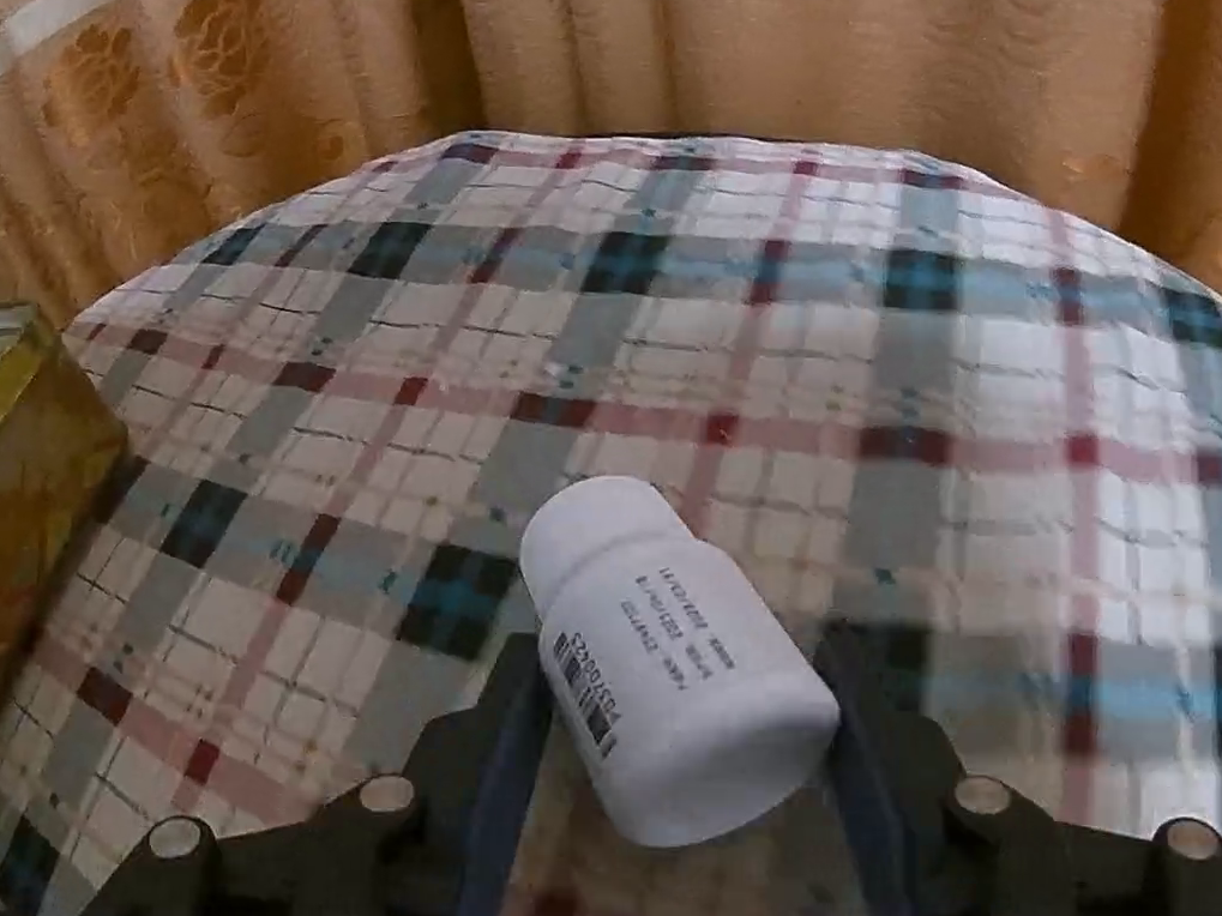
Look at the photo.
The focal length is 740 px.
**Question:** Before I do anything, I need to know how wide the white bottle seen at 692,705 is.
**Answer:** 3.3 cm wide.

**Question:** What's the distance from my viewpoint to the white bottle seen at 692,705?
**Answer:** Looks like 8.6 cm.

